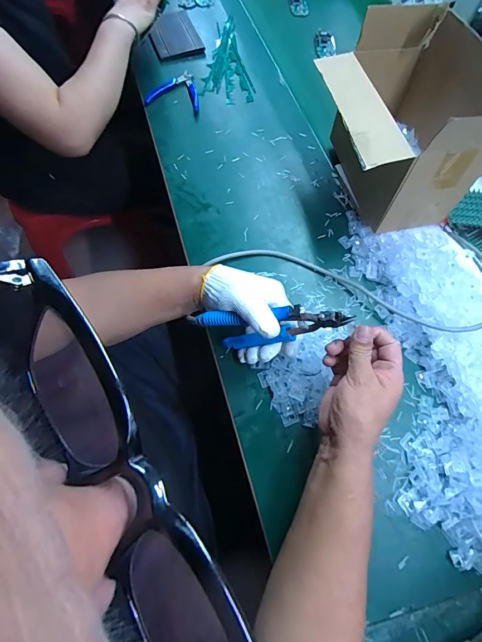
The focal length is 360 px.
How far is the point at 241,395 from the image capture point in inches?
19.83

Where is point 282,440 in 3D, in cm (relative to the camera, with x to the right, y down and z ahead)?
(5.7, 13.7, 48.6)

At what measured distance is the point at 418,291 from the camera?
499 millimetres

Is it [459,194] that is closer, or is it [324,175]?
[459,194]

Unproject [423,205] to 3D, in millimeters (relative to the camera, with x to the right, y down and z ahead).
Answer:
(277, -181, 500)

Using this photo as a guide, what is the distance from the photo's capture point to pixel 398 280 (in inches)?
20.30

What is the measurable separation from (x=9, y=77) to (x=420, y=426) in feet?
2.352

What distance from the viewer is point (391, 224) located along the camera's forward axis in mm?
535

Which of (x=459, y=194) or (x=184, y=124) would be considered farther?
(x=184, y=124)

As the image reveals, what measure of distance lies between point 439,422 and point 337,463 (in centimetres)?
18.7

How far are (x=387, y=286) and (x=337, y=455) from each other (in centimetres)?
26.7

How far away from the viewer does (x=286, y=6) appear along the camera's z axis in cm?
77.3

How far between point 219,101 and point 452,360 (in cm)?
61.8

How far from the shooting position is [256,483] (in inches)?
18.63

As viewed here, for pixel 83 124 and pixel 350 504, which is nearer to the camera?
pixel 350 504

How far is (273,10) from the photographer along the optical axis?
2.587ft

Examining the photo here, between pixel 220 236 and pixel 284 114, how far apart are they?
303 mm

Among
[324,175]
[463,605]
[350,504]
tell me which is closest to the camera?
[350,504]

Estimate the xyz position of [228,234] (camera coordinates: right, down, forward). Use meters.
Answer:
(-0.016, -0.150, 0.566)

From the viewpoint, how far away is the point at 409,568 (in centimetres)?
44.6

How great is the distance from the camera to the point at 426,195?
479 mm

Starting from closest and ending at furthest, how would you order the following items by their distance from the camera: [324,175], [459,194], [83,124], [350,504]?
1. [350,504]
2. [459,194]
3. [83,124]
4. [324,175]

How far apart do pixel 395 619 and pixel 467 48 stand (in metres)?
0.690
